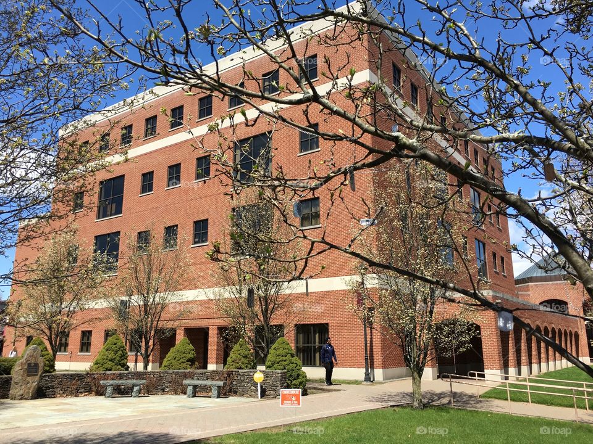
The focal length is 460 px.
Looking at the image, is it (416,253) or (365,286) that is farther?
(365,286)

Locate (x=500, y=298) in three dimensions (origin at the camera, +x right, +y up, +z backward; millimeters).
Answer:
(9340, -3490, -21125)

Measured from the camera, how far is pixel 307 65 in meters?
20.4

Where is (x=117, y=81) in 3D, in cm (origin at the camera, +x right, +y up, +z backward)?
(-294, 232, -759)

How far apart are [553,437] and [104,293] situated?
20.3 metres

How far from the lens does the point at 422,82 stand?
27547mm

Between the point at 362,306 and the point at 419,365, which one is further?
the point at 362,306

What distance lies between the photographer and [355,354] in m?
20.4

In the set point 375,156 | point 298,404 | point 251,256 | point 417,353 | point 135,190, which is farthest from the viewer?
point 135,190

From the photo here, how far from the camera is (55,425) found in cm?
1067

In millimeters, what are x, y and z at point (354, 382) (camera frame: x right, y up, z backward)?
(2439, -6795, -19500)

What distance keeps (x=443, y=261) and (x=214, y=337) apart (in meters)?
15.2

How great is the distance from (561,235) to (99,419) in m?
11.9

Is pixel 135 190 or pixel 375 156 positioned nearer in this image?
pixel 375 156

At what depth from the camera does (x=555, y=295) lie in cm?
4725

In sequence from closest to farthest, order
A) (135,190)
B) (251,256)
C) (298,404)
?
(251,256) < (298,404) < (135,190)

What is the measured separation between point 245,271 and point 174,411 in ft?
35.6

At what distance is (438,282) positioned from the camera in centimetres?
333

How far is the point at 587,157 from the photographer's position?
3977mm

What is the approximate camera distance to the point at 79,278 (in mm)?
8961

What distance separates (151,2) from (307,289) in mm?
18860

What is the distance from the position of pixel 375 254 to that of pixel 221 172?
12376 mm

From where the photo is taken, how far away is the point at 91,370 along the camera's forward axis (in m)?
19.2
